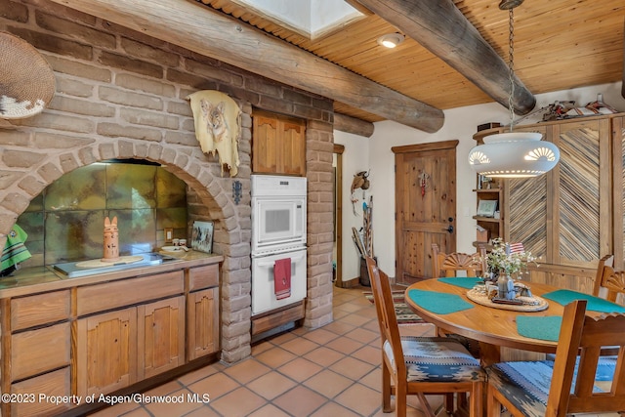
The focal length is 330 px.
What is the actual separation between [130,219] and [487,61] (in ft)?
10.4

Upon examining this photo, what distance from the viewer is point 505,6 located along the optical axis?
6.45 feet

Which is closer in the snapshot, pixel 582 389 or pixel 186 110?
pixel 582 389

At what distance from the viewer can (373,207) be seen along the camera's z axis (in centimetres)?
531

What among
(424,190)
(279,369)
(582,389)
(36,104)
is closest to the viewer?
(582,389)

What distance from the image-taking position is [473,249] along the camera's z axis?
4355 mm

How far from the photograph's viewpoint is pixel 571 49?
8.70ft

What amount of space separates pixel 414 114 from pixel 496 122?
0.98m

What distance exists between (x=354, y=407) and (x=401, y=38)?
102 inches

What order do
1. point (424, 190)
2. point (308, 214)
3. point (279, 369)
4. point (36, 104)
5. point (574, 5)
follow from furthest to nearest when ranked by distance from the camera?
point (424, 190) → point (308, 214) → point (279, 369) → point (574, 5) → point (36, 104)

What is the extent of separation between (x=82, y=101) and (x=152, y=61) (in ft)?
1.77

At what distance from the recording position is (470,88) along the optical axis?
11.8 feet

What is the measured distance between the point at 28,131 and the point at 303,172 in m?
2.13

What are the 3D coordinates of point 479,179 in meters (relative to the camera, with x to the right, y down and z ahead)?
(2.12, -0.37, 4.14)

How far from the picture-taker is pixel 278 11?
6.97 ft

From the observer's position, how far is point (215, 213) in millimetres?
2686

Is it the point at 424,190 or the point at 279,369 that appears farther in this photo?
the point at 424,190

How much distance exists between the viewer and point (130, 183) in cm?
279

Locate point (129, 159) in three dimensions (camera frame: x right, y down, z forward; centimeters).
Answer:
(-155, -41, 276)

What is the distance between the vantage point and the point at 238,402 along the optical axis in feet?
7.23

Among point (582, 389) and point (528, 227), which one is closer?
point (582, 389)

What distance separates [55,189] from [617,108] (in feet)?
17.3

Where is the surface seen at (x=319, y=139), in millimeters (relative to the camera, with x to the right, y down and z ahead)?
(77, -726, 3406)
